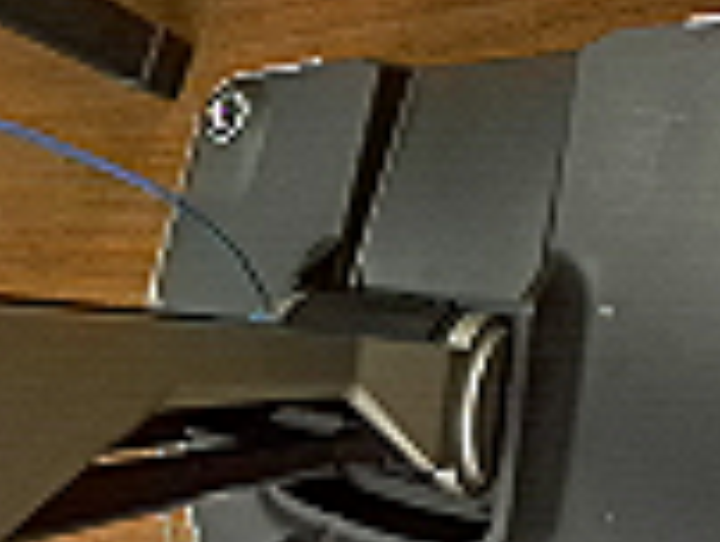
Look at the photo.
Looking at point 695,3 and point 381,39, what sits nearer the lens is point 695,3.
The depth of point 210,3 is 1.05 m.
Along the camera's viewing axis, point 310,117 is 0.64 m out.
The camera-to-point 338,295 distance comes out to 0.47 m.
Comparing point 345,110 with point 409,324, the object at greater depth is point 345,110.
